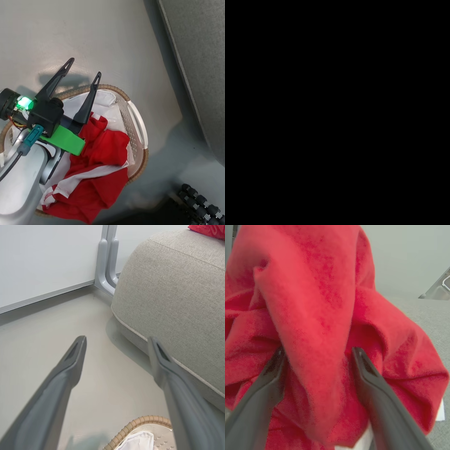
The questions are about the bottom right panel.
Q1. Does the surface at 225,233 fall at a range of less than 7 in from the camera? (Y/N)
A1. N

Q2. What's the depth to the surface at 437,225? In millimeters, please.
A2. 678 mm

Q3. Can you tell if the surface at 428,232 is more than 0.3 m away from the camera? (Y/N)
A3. Y

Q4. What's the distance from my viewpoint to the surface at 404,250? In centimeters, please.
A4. 68.4 cm

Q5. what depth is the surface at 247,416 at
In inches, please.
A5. 2.5 in

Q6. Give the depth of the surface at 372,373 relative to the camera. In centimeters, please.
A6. 9.1 cm

